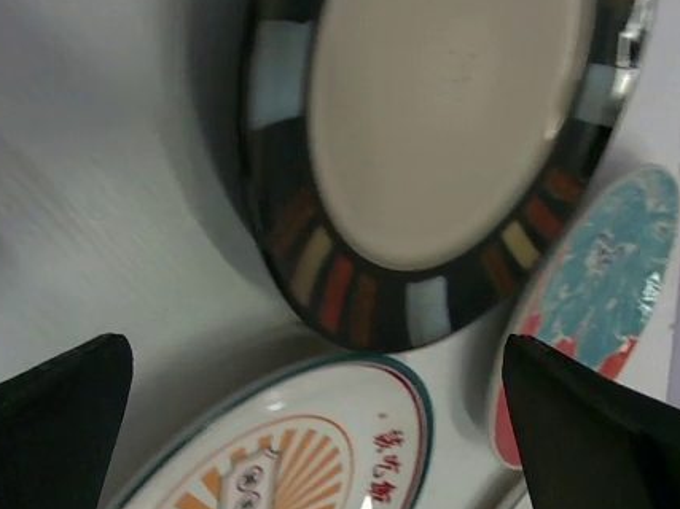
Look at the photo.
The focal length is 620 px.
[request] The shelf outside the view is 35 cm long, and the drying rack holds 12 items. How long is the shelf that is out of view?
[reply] 35 cm
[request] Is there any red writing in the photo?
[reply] Yes, there is.
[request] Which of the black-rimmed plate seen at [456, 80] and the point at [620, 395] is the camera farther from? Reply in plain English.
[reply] I'd go with the black-rimmed plate seen at [456, 80].
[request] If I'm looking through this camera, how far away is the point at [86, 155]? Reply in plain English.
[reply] Its depth is about 0.165 m.
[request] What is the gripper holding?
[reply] Nothing that can be seen.
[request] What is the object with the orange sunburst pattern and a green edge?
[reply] It looks like a white decorated plate.
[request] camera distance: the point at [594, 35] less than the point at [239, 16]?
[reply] No.
